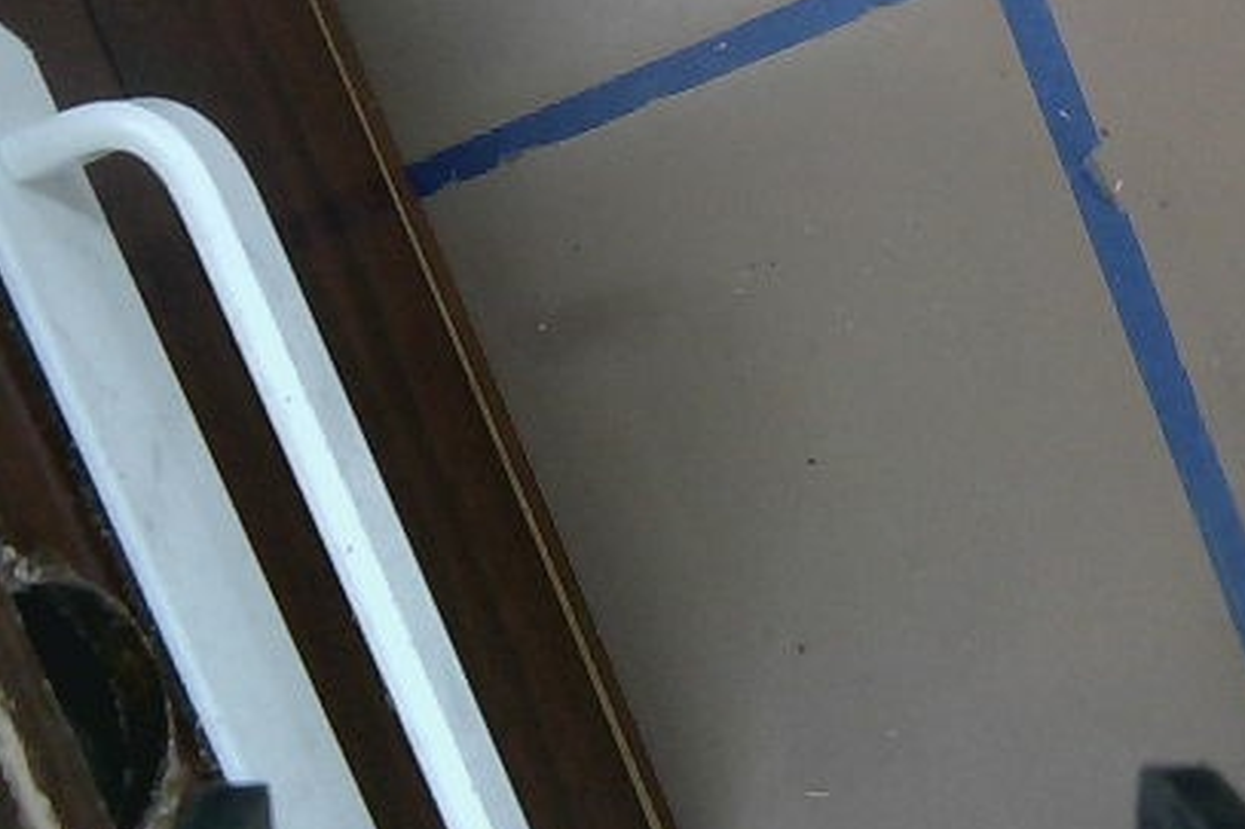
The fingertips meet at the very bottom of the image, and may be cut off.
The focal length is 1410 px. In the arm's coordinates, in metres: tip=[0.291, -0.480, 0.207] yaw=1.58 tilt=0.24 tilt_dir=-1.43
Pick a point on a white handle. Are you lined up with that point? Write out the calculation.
White handle: pixel (16, 151)
Where the gripper would land: (833, 418)
Error right in the image ≈ -0.110 m
Error up in the image ≈ 0.073 m
Image right, in the arm's axes = (cos(yaw), sin(yaw)) = (cos(1.58), sin(1.58)) = (-0.009, 1.000)
Image up, in the arm's axes = (-sin(yaw), cos(yaw)) = (-1.000, -0.009)
Move = error right * image right + error up * image up = -0.110 * (-0.009, 1.000) + 0.073 * (-1.000, -0.009) = (-0.072, -0.111) m
New position = tip + move = (0.291, -0.480) + (-0.072, -0.111) = (0.219, -0.591) m
Distance to move = sqrt((-0.072)^2 + (-0.111)^2) = 0.132 m
Lined up (within 0.02 m)? 0.132 >= 0.02, so no
